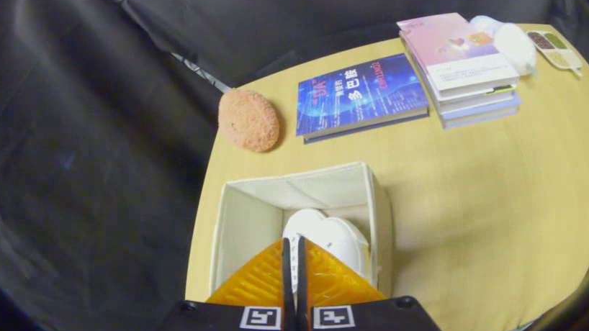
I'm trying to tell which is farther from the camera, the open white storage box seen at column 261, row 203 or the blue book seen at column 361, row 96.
The blue book sits farther back.
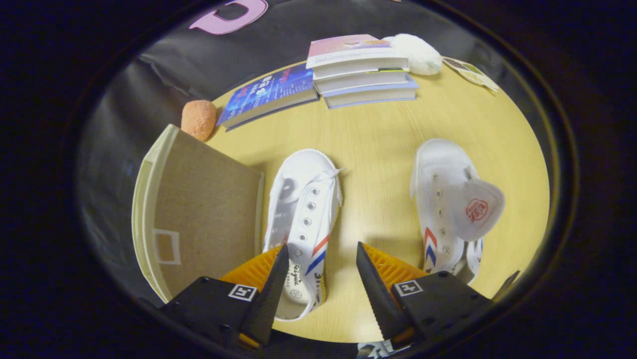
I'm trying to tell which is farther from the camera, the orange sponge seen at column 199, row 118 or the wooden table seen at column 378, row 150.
The orange sponge sits farther back.
